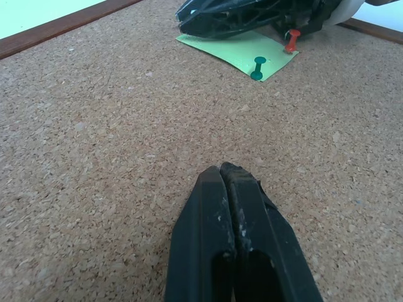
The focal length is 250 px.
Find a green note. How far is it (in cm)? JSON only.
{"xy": [242, 54], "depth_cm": 17.0}
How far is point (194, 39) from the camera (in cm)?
17.9
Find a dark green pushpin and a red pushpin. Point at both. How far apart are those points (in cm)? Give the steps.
Dark green pushpin: pixel (258, 68), depth: about 15.3 cm
Red pushpin: pixel (291, 40), depth: about 17.3 cm
Offset across the image: about 3.9 cm
Depth offset = 17.3 - 15.3 = 2.0 cm
Distance = sqrt(offset across the image^2 + depth offset^2) = sqrt(3.9^2 + 2.0^2) = 4.4 cm
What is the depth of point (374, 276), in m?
0.087
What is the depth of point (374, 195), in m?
0.108
